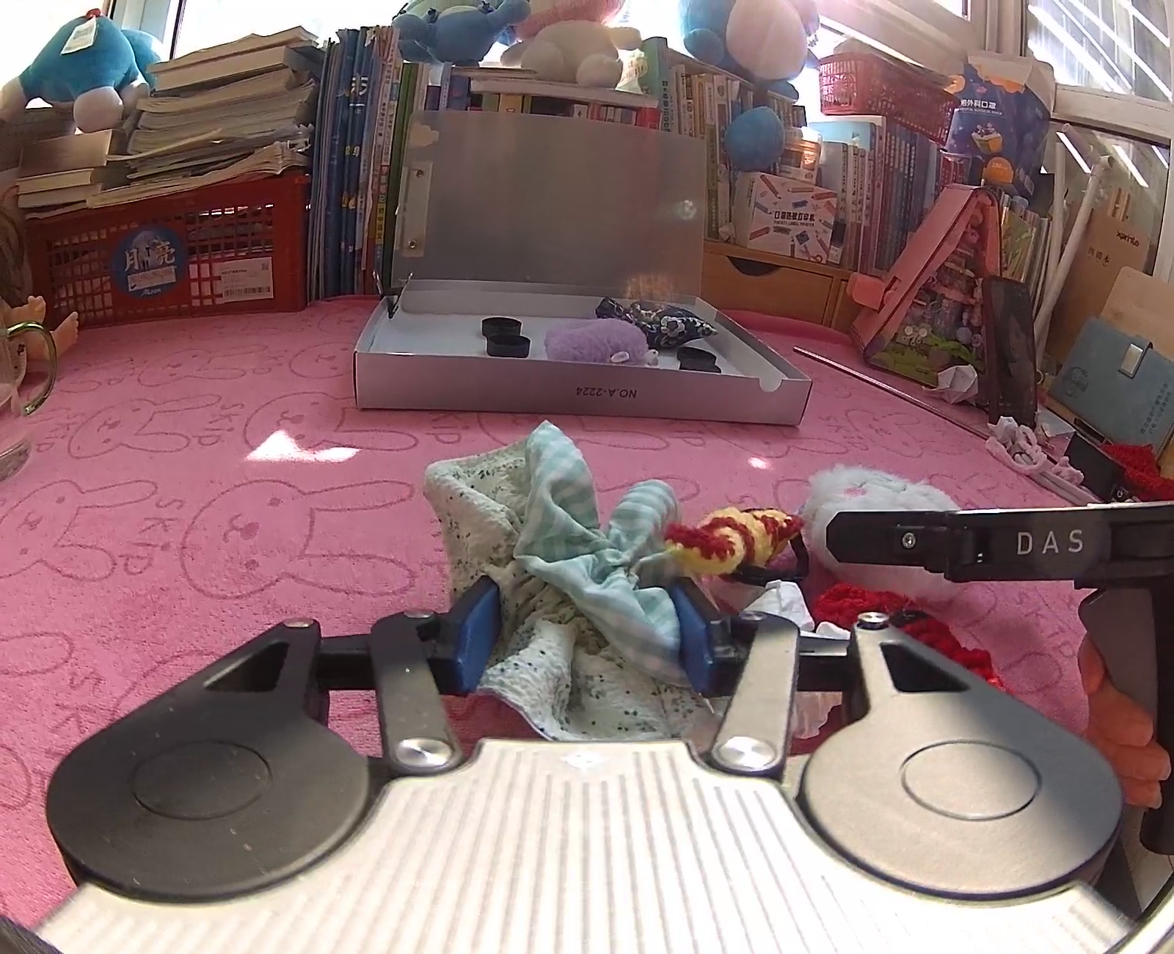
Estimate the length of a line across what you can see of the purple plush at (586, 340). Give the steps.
Real size ≈ 7.2 cm
Endpoints: (544, 338), (647, 343)
Size in the image = √((647 - 544)² + (343 - 338)²) = 103 px
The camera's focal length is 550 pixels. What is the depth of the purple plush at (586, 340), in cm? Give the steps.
Depth = focal length × real size / size in the image = 550 × 7.2 / 103 = 38.4 cm
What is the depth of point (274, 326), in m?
0.440
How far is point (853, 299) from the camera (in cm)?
57.5
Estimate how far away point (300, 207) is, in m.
0.444
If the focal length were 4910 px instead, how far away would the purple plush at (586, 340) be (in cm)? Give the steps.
Depth = focal length × real size / size in the image = 4910 × 7.2 / 103 = 343.2 cm
